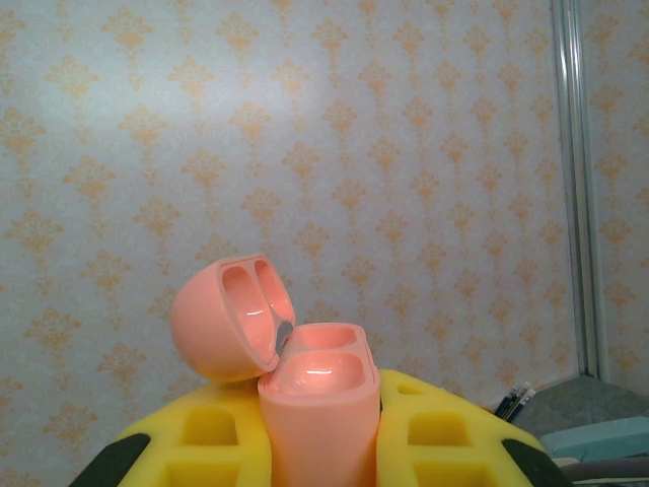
The image puts the surface at [281, 448] at a depth of 0.064 metres.
The vector from the surface at [281, 448] to the surface at [209, 229] has a length of 0.522 metres.
Measured from the camera, the surface at [556, 290] is 0.798 metres away.
The surface at [452, 384] and the surface at [556, 290] sit about 0.297 metres from each other.
The distance between the lens and the surface at [354, 260] is 0.642 metres.
